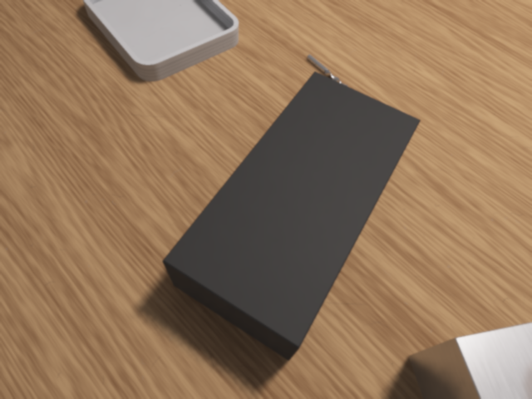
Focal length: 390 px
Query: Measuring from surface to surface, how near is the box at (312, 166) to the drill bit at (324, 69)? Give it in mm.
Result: 43mm
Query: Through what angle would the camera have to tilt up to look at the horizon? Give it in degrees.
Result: 60 degrees
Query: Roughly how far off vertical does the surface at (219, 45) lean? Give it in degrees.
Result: 0 degrees
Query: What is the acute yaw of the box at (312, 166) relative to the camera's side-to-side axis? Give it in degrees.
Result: 59 degrees
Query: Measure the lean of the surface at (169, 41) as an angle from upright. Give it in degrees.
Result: 90 degrees
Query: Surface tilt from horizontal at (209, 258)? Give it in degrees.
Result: 0 degrees
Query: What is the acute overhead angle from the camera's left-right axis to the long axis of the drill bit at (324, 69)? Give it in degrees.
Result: 51 degrees
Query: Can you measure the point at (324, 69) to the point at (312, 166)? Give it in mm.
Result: 150mm
